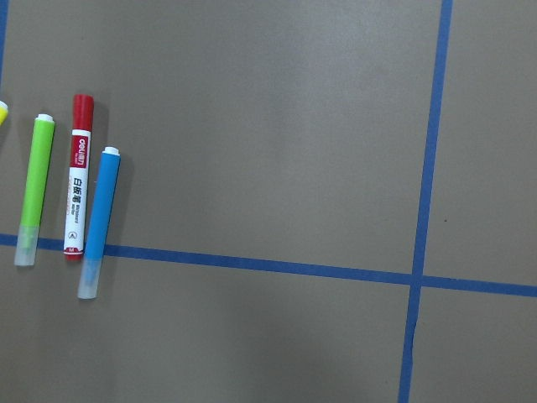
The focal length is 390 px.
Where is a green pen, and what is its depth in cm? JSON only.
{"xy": [44, 126], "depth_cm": 33.7}
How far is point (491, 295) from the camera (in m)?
0.355
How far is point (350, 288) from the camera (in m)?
0.353
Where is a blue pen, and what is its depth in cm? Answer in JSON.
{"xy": [109, 167], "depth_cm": 33.6}
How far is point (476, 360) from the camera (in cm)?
35.5
